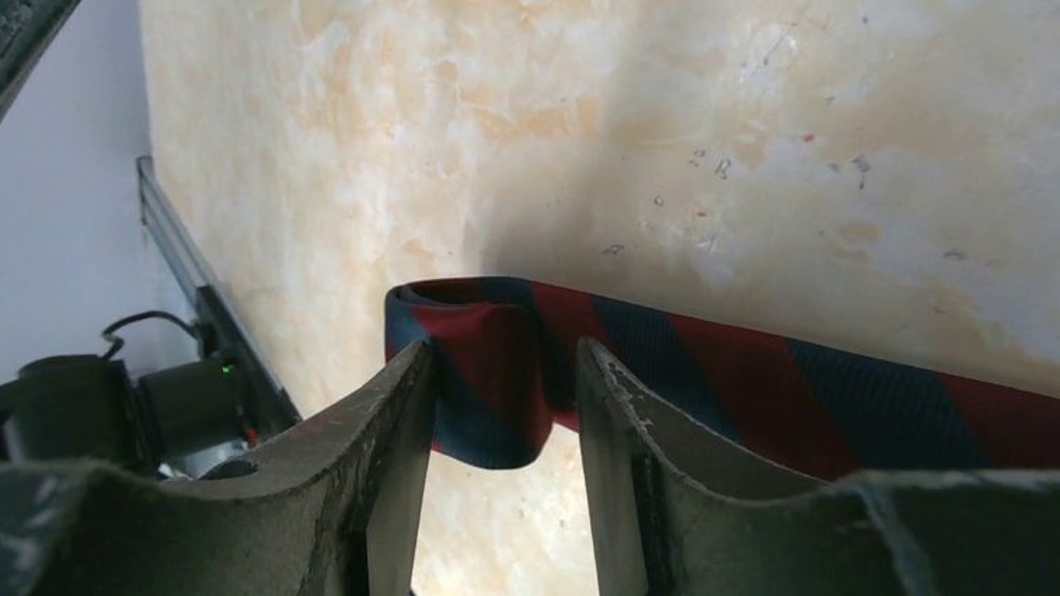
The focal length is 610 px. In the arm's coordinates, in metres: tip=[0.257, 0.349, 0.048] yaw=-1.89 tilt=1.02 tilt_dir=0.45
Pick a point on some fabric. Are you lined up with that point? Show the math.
Fabric: at (833, 411)
Where the gripper would land if it went straight down: (505, 352)
Error right in the picture ≈ 0.068 m
Error up in the picture ≈ 0.001 m
Picture right, in the arm's axes = (cos(yaw), sin(yaw)) = (cos(-1.89), sin(-1.89)) = (-0.314, -0.949)
Picture up, in the arm's axes = (-sin(yaw), cos(yaw)) = (0.949, -0.314)
Move = error right × picture right + error up × picture up = 0.068 × (-0.314, -0.949) + 0.001 × (0.949, -0.314) = (-0.020, -0.065) m
Target = tip + move = (0.257, 0.349) + (-0.020, -0.065) = (0.237, 0.284) m
Length of the move = √((-0.020)² + (-0.065)²) = 0.068 m
Lined up (within 0.02 m)? 0.068 ≥ 0.02, so no
